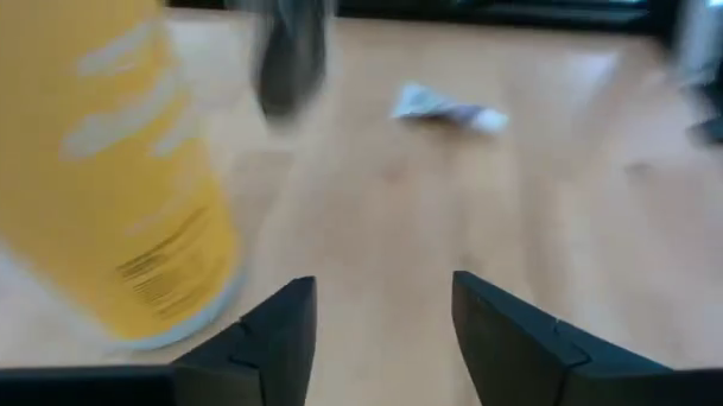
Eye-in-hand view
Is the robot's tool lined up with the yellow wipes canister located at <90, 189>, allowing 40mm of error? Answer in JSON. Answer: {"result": false}
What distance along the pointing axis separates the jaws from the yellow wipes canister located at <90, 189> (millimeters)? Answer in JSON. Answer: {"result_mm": 35}
